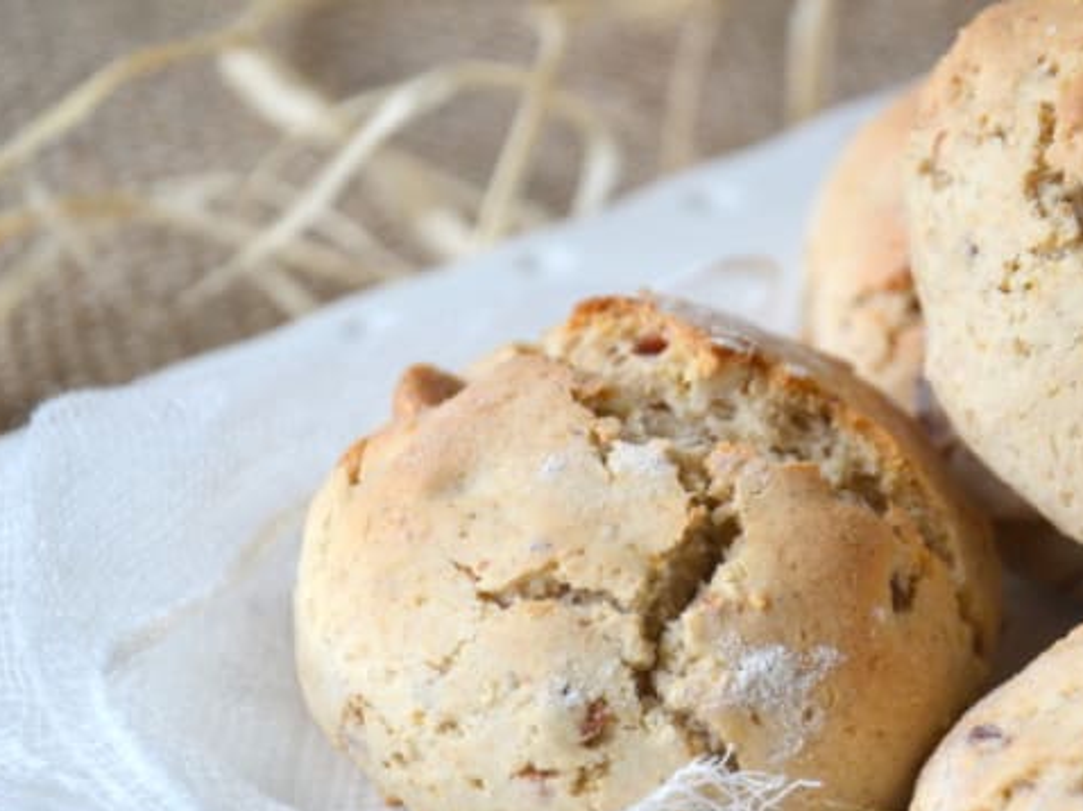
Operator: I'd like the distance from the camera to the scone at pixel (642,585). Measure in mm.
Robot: 268
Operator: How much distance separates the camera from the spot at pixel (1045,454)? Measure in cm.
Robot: 27.7
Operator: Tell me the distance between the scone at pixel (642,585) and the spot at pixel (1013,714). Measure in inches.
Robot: 1.5
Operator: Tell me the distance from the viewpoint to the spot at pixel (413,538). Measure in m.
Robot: 0.274
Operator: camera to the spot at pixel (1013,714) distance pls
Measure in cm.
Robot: 26.2
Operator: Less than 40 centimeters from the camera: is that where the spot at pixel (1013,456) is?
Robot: Yes
